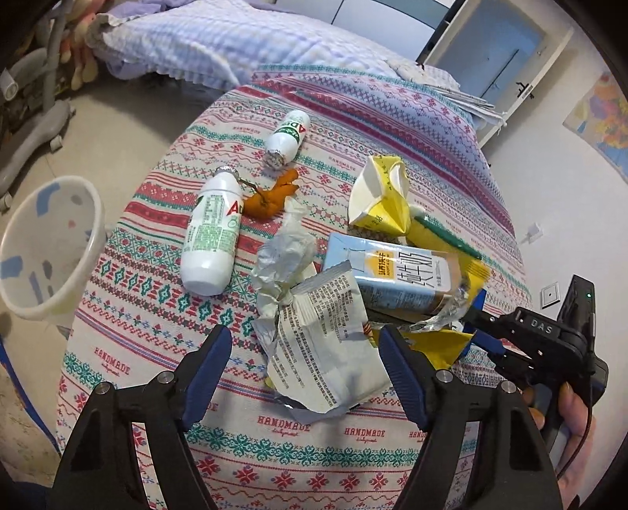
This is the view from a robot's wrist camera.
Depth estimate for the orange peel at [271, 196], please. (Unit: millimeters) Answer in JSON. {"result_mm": 222}
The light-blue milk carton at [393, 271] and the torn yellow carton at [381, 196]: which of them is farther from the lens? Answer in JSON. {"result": "torn yellow carton"}
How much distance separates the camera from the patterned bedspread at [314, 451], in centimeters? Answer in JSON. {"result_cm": 14.3}
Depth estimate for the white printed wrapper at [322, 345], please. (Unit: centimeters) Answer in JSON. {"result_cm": 13.7}
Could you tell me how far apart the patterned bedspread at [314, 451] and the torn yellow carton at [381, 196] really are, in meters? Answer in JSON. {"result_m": 0.252}
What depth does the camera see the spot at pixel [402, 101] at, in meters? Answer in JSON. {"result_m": 0.311}
